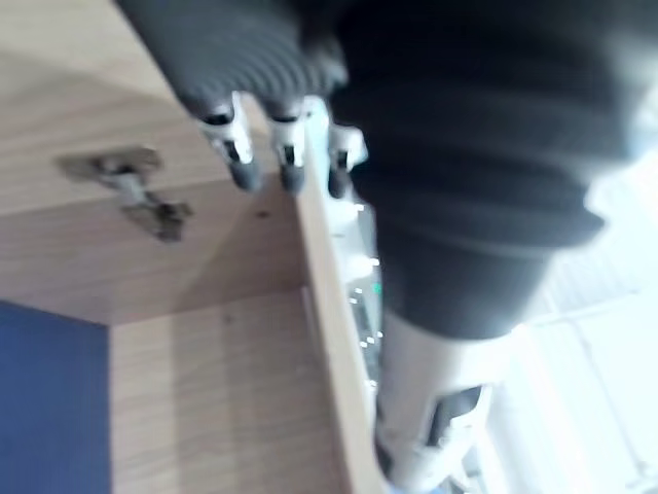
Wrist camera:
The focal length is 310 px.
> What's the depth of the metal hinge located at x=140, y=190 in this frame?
Maybe 18.5 cm.
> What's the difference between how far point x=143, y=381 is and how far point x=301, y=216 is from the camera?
Roughly 22.3 cm farther from the camera.
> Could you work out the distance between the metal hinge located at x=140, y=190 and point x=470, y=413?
roughly 20.0 cm
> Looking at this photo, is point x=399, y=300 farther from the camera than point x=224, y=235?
No
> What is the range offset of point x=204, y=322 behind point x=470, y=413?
33.7 cm behind.
